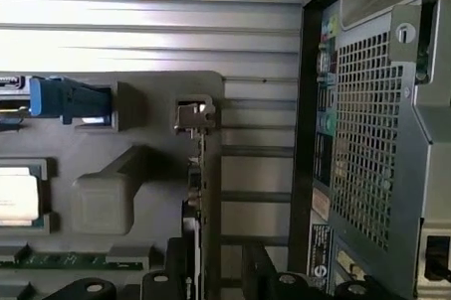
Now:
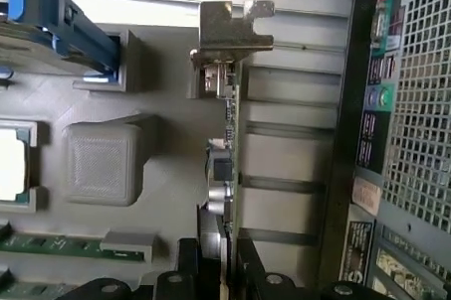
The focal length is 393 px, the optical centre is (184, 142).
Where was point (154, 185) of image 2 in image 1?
[148, 204]
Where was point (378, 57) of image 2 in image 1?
[323, 88]
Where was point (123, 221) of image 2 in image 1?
[124, 236]
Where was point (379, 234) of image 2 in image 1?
[337, 235]
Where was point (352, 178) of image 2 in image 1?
[311, 188]
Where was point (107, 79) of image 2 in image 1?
[102, 120]
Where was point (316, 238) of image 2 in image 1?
[284, 240]
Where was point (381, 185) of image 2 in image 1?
[329, 196]
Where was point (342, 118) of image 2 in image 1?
[299, 139]
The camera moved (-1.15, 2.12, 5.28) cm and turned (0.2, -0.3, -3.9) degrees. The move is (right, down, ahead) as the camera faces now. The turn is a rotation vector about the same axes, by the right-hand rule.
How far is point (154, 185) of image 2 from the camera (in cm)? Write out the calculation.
In image 1: (148, 204)
Lens distortion: small
Without the rotation = (148, 204) rotated by (-0.2, 0.3, 3.9) degrees = (146, 203)
Disparity in y = 203 − 185 = 18 px
Pixels from centre = 203 − 142 = 61 px
Depth = (focal length × move down − pixels from centre × move ahead) ÷ disparity = (393 × 2.12 − 61 × 5.28) ÷ 18 = (833.16 − 322.08) ÷ 18 = 511.08 ÷ 18 = 28.4 cm
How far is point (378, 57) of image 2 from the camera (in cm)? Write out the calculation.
In image 1: (323, 88)
Lens distortion: small
Without the rotation = (323, 88) rotated by (-0.2, 0.3, 3.9) degrees = (329, 99)
Disparity in x = 329 − 378 = -49 px
Pixels from centre = 329 − 184 = 145 px
Depth = (focal length × move right − pixels from centre × move ahead) ÷ disparity = (393 × (-1.15) − 145 × 5.28) ÷ (-49) = (-451.95 − 765.6) ÷ (-49) = -1217.55 ÷ (-49) = 24.8 cm
